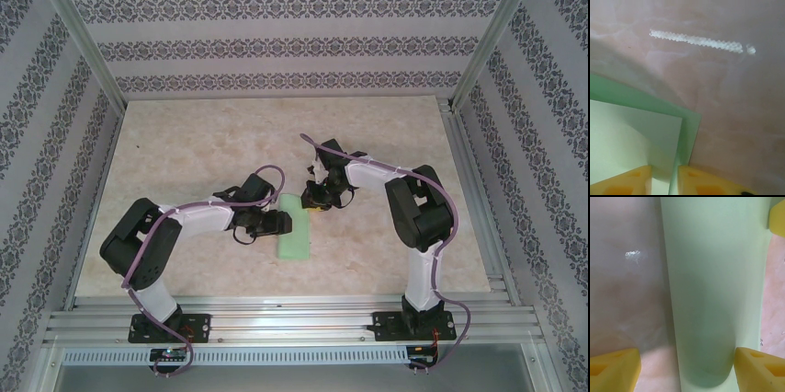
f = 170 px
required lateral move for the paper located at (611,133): Left
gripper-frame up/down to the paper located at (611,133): Up: 0.017m
